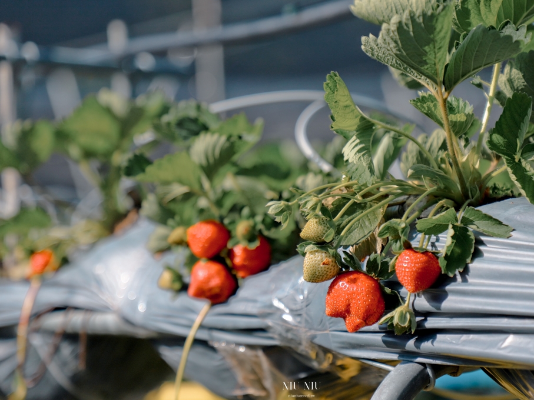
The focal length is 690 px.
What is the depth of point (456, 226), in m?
0.458
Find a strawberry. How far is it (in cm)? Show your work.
Location: (355, 300)
Edge pixels: (332, 280), (378, 319)
Span in the image = √((378 - 332)² + (319 - 280)²) = 60 px
True span ≈ 3.9 cm
Depth = focal length · true span / span in the image = 690 · 3.9 / 60 = 44.9 cm
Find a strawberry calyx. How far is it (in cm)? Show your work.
Location: (401, 318)
Edge pixels: (392, 330), (411, 294)
Span in the image = √((411 - 392)² + (330 - 294)²) = 41 px
True span ≈ 2.7 cm
Depth = focal length · true span / span in the image = 690 · 2.7 / 41 = 45.4 cm
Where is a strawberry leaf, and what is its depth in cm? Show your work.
Location: (350, 129)
Edge pixels: (332, 72), (370, 183)
Span in the image = √((370 - 332)² + (183 - 72)²) = 117 px
True span ≈ 7.7 cm
Depth = focal length · true span / span in the image = 690 · 7.7 / 117 = 45.4 cm
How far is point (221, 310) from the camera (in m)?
0.611
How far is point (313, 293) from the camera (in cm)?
53.0
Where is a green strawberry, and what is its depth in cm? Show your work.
Location: (319, 267)
Edge pixels: (303, 267), (338, 266)
Span in the image = √((338 - 303)² + (267 - 266)²) = 35 px
True span ≈ 2.3 cm
Depth = focal length · true span / span in the image = 690 · 2.3 / 35 = 45.3 cm
